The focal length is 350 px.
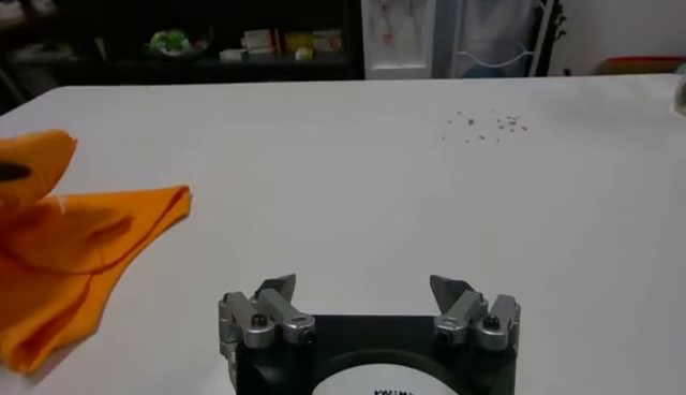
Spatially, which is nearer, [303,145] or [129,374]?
[129,374]

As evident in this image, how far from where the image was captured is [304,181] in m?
0.422

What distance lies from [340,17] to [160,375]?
185.3cm

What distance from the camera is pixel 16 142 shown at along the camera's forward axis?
0.976ft

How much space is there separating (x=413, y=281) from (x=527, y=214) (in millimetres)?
143

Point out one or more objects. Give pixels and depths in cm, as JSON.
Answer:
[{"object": "T-shirt", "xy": [75, 252], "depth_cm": 36.3}]

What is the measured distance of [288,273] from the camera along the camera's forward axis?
0.320m

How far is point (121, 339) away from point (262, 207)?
0.576 ft

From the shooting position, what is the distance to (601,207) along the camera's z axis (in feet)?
1.131

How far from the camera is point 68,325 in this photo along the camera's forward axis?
11.62 inches

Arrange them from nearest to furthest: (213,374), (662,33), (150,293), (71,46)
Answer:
1. (213,374)
2. (150,293)
3. (662,33)
4. (71,46)

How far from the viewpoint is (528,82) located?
571mm

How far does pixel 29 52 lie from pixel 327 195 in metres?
2.801

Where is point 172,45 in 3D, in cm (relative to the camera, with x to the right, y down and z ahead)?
(-90.3, -79.0, 179.8)

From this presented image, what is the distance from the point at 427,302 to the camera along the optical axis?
0.285m

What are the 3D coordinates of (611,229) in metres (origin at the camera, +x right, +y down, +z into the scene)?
(0.246, 0.028, 0.323)

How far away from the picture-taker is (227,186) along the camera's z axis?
0.431 m

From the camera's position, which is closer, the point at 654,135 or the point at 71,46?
the point at 654,135
